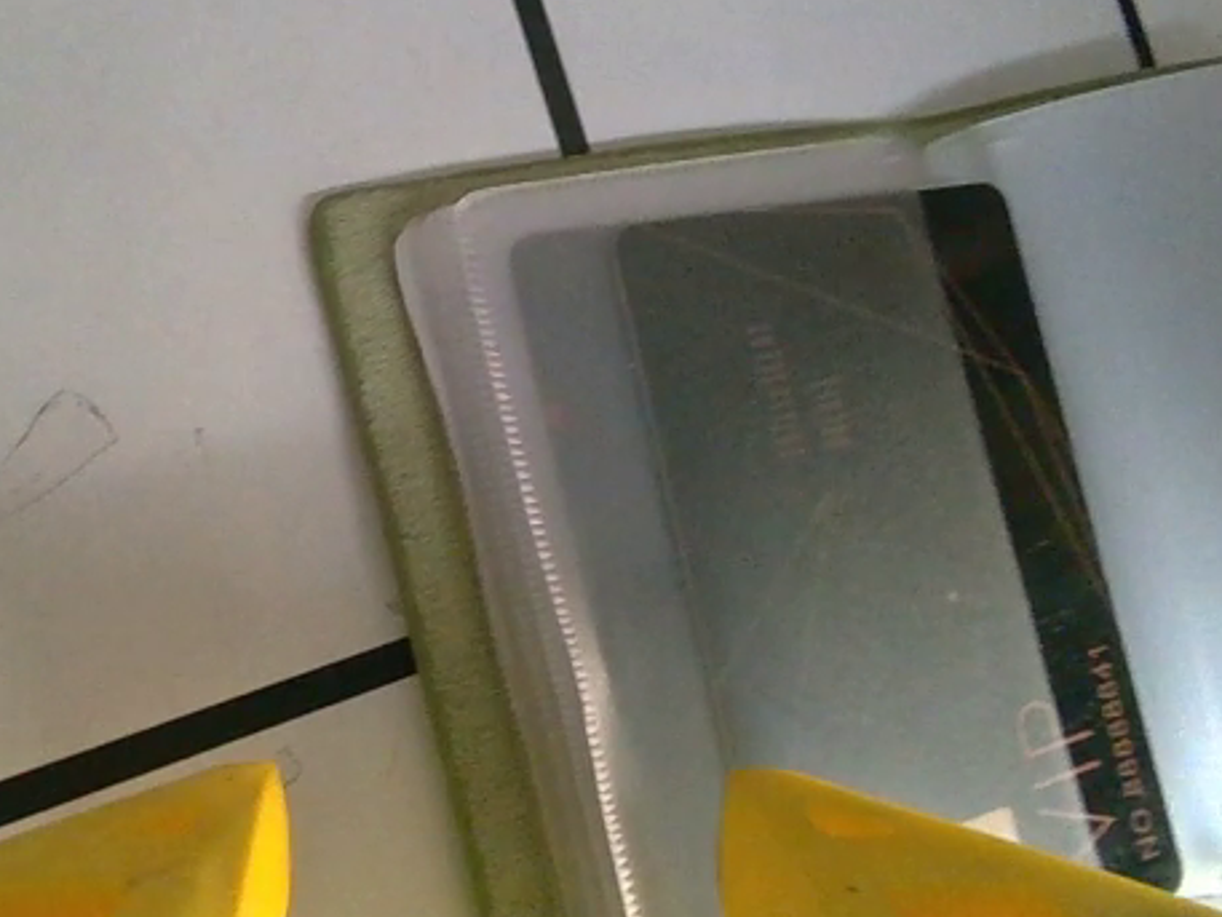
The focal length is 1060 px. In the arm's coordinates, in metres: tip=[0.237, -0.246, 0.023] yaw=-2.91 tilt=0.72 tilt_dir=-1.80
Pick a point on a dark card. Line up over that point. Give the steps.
Dark card: pixel (838, 482)
Where the gripper would land: (449, 795)
Gap right in the image ≈ 0.042 m
Gap up in the image ≈ 0.032 m
Image right, in the arm's axes = (cos(yaw), sin(yaw)) = (cos(-2.91), sin(-2.91)) = (-0.973, -0.230)
Image up, in the arm's axes = (-sin(yaw), cos(yaw)) = (0.230, -0.973)
Move = gap right × image right + gap up × image up = 0.042 × (-0.973, -0.230) + 0.032 × (0.230, -0.973) = (-0.034, -0.041) m
Target = tip + move = (0.237, -0.246) + (-0.034, -0.041) = (0.203, -0.287) m
Distance to move = √((-0.034)² + (-0.041)²) = 0.053 m
Lined up already (within 0.02 m)? 0.053 ≥ 0.02, so no
